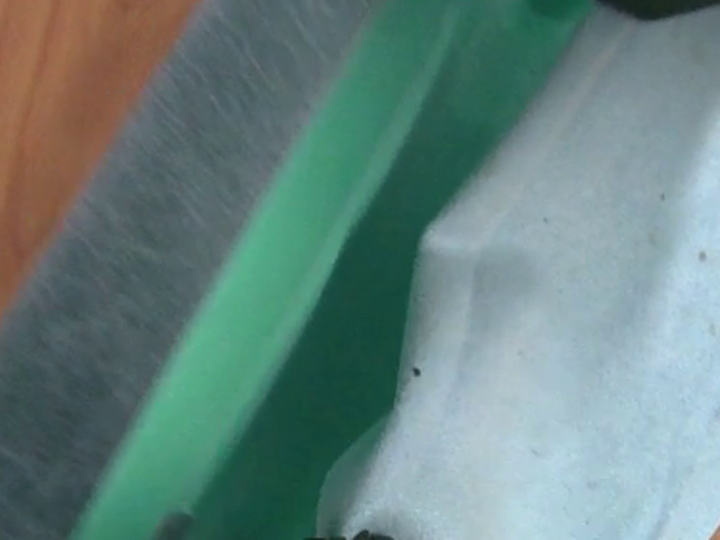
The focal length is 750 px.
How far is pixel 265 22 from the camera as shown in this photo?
7.9 cm

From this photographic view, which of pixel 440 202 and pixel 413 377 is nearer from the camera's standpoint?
pixel 413 377

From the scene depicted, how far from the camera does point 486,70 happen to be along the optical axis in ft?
0.538

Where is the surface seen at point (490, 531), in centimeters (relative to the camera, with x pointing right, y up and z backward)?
(1.8, -3.5, -10.0)

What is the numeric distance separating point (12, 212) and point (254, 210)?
0.382 feet

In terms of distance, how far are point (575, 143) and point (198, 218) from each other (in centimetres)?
7.1

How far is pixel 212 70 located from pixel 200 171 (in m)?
0.011

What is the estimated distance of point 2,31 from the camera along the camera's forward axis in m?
0.185

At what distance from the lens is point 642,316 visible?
11.8 cm

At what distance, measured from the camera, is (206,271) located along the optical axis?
0.071m

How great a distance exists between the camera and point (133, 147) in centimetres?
7.3

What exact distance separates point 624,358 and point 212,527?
0.078 metres

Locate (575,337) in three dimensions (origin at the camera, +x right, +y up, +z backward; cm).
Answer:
(3.2, -1.0, -11.4)

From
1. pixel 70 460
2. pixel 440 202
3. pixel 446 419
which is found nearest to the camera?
pixel 70 460

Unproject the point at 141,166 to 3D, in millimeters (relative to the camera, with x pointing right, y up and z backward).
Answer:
(-21, 10, -73)

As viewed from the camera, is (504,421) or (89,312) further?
(504,421)

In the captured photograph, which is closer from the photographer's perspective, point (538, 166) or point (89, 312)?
point (89, 312)

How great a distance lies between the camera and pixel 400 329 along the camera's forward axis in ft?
0.479

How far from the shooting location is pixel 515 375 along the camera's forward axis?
0.350 feet

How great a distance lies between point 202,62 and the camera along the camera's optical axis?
77 mm

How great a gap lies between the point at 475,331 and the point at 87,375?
0.170ft

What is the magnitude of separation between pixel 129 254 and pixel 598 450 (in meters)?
0.077

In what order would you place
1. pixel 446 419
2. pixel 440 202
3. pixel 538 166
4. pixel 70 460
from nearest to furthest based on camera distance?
pixel 70 460, pixel 446 419, pixel 538 166, pixel 440 202
